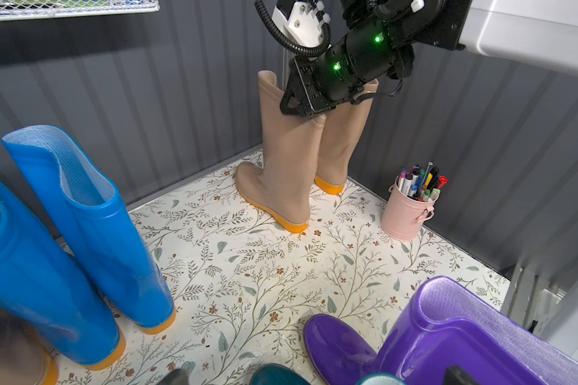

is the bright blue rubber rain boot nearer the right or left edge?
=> left
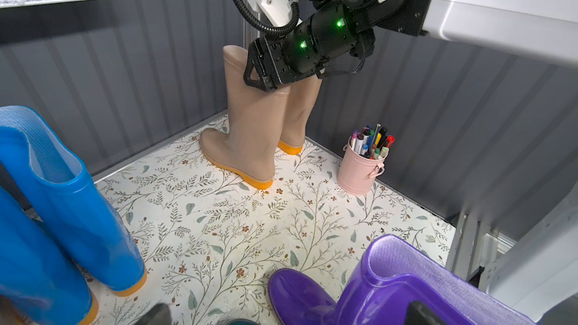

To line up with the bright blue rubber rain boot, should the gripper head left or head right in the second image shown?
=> left
